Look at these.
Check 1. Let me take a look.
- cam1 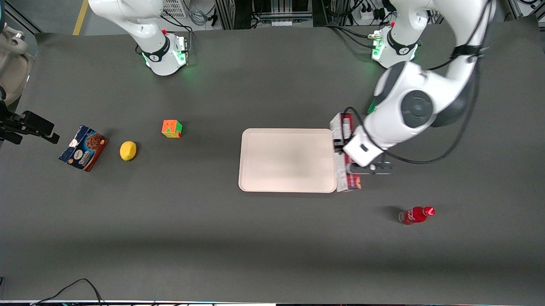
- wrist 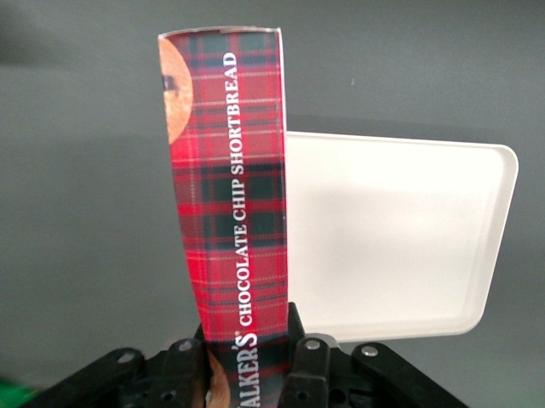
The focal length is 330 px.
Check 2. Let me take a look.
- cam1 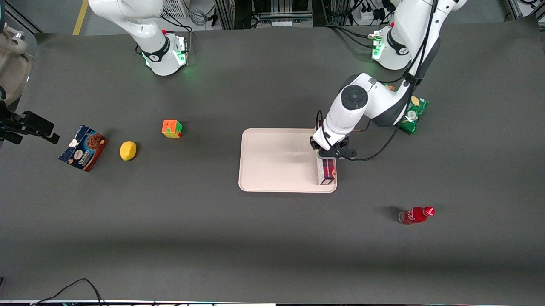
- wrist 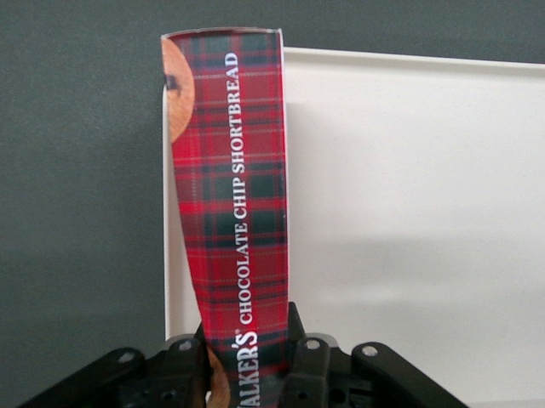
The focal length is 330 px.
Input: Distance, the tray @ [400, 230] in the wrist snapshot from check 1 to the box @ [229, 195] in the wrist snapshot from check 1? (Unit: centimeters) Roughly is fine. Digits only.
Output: 37
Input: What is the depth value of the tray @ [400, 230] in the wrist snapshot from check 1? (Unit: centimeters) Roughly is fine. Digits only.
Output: 43
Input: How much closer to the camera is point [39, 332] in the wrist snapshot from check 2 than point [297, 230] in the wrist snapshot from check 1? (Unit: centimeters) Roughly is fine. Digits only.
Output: 19
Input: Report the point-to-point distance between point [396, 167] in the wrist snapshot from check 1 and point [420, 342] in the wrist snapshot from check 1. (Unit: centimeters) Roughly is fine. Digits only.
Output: 26
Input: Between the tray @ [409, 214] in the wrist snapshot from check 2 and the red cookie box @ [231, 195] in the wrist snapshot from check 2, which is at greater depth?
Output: tray
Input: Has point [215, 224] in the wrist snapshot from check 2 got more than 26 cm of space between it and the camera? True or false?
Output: false
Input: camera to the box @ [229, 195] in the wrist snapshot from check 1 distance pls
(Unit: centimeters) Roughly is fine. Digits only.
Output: 11
